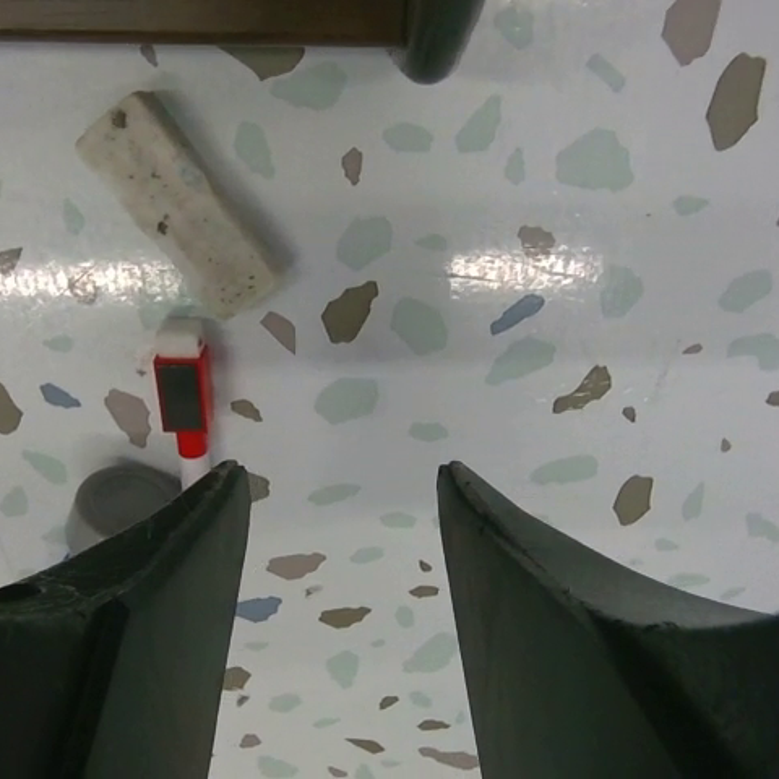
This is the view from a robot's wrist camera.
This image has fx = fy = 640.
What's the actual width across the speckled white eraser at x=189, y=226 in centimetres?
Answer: 2.0 centimetres
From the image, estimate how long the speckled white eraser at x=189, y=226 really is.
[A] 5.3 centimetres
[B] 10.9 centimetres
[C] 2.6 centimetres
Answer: [A] 5.3 centimetres
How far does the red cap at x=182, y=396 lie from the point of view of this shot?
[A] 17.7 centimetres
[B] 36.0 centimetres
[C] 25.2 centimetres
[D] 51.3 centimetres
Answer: [A] 17.7 centimetres
